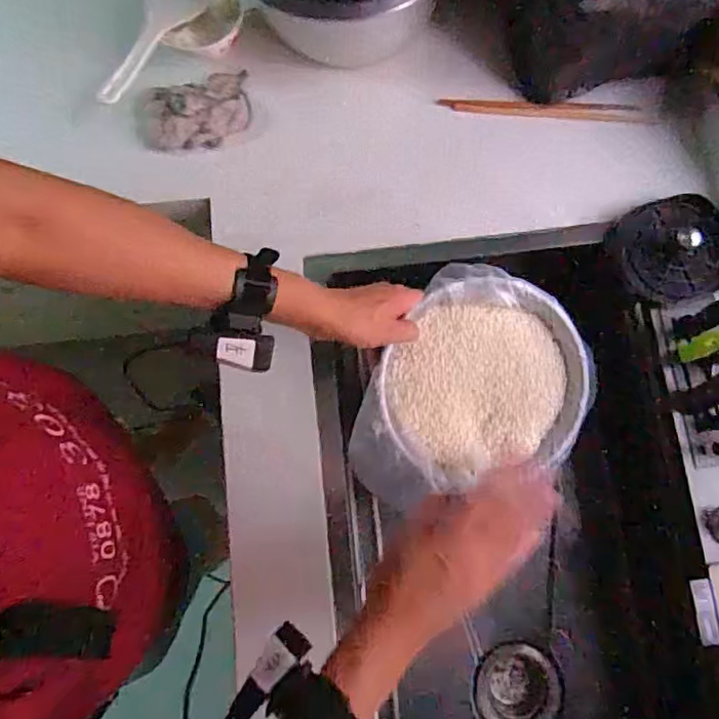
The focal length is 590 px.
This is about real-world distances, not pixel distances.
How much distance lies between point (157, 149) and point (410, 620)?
0.568m

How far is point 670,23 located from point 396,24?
0.299 m

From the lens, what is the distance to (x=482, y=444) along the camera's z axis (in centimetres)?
63.6

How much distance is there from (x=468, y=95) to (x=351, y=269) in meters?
0.254

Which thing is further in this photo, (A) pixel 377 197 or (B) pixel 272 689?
(A) pixel 377 197

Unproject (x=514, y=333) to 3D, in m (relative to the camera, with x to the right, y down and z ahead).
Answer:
(0.166, -0.029, 0.621)

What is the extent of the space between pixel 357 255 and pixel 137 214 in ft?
0.956

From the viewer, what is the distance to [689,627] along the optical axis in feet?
2.327

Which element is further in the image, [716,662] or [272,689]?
[716,662]

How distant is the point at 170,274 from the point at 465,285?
290 mm

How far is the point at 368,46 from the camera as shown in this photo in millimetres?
684

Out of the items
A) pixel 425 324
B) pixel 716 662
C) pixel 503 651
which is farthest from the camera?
pixel 503 651

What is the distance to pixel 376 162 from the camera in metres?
0.693

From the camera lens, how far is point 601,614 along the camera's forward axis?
2.515ft

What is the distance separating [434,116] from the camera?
27.17 inches

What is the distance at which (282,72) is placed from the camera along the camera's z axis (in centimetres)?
69.5

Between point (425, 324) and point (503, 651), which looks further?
point (503, 651)

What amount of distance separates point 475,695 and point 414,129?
0.731 meters

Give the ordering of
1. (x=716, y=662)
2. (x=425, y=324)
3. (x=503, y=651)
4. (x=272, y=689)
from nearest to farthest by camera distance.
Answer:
(x=272, y=689) → (x=425, y=324) → (x=716, y=662) → (x=503, y=651)

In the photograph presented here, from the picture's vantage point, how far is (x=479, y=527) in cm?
48.5

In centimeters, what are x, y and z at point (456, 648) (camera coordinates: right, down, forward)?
(13.6, 39.3, 82.8)

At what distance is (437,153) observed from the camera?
68.8 centimetres

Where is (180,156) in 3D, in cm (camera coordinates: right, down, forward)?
(-20.6, -23.7, 68.8)
